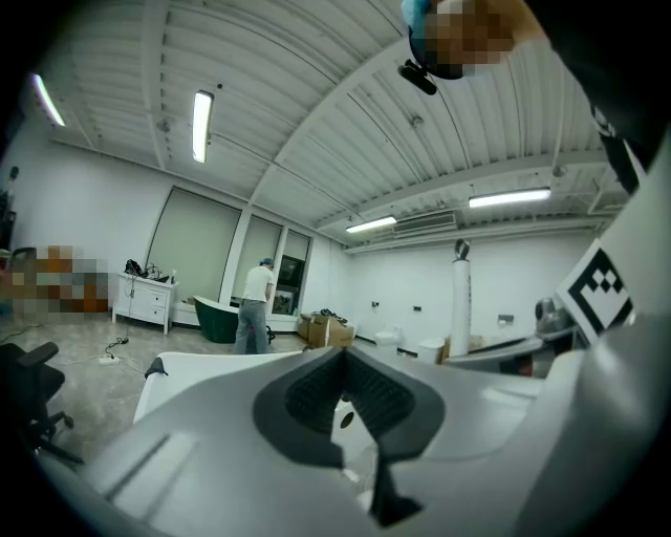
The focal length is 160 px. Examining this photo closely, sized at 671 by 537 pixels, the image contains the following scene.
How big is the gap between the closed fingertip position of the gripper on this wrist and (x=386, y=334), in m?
3.24

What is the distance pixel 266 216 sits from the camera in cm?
320.9

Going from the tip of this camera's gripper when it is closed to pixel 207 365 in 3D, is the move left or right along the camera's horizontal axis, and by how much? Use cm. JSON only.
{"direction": "left", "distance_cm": 80.3}

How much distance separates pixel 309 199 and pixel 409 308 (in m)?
3.05

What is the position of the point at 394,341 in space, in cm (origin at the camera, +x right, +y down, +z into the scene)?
(110.7, 144.2, 282.7)

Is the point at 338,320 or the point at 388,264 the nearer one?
the point at 338,320

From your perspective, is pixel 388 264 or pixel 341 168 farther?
pixel 388 264

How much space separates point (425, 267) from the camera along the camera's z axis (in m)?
3.15

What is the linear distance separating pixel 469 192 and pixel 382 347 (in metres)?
3.05

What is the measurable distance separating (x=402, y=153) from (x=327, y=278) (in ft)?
10.65

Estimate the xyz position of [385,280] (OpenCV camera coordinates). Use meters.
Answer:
(1.157, 0.313, 3.765)

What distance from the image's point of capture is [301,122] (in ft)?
4.39

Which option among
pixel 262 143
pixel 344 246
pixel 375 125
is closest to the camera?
pixel 375 125

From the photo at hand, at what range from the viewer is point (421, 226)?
267.1cm

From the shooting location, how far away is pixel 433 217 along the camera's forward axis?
244.2 centimetres

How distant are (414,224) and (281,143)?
2.55 metres

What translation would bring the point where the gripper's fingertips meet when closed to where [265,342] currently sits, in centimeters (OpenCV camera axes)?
(-94.1, 91.3, 171.5)

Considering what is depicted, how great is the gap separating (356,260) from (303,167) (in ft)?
9.86

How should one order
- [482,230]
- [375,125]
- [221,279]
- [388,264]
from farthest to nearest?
[388,264], [221,279], [482,230], [375,125]

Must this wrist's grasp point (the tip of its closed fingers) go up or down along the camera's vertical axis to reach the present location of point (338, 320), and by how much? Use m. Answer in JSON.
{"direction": "down", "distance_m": 0.971}

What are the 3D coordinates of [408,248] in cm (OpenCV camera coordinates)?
(165.6, -46.6, 352.4)

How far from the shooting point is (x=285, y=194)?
277.8 centimetres

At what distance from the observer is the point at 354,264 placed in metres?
4.59

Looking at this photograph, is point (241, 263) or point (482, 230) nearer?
point (482, 230)

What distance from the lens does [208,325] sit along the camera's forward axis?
1.93m

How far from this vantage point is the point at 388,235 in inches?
143.21

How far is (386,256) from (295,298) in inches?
99.21
